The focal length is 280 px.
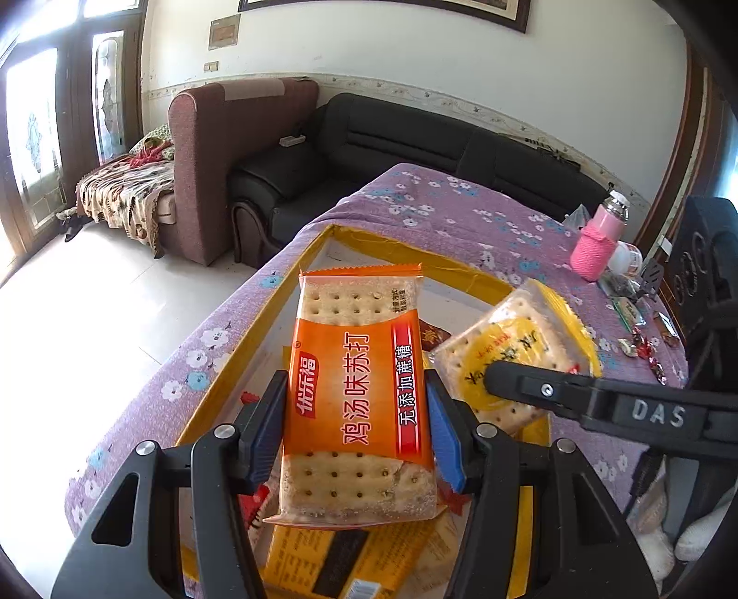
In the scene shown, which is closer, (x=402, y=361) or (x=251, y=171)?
(x=402, y=361)

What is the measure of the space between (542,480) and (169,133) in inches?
102.85

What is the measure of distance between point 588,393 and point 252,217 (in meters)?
1.366

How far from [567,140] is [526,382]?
1855 mm

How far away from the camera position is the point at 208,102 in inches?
31.29

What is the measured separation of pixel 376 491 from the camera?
0.084m

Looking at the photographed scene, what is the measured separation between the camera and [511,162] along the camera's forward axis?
3.938 feet

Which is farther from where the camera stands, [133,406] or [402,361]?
[133,406]

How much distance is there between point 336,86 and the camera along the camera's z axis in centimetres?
141.5

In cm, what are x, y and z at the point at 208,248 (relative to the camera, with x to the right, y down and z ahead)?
(-73.5, -27.2, 128.2)

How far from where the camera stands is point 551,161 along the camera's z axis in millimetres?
1146

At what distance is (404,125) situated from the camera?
128.8 cm

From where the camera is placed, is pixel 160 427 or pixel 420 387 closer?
pixel 420 387

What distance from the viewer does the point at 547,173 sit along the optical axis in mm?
1158

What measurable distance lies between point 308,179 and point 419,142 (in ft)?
2.014

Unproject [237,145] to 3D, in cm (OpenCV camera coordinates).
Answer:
(-53.9, -72.3, 108.9)

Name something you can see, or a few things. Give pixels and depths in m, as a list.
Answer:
- orange cracker packet [357, 396]: 0.102 m
- pink bottle [595, 239]: 0.377 m

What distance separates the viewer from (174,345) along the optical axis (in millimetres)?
1017
